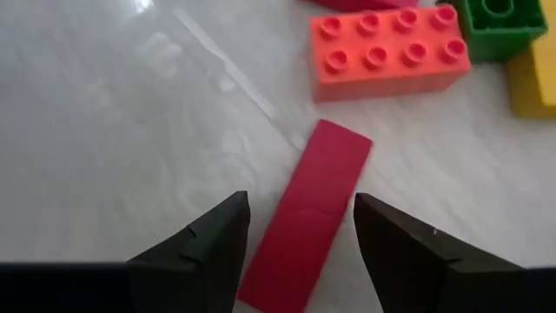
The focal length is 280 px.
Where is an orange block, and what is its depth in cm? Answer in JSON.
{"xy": [390, 56], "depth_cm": 11.7}
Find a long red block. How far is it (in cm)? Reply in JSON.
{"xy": [306, 216], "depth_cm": 11.0}
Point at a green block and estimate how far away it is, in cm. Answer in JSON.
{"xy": [499, 24], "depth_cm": 12.2}
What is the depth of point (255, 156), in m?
0.130
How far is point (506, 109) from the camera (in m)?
0.133
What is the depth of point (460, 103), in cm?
13.4
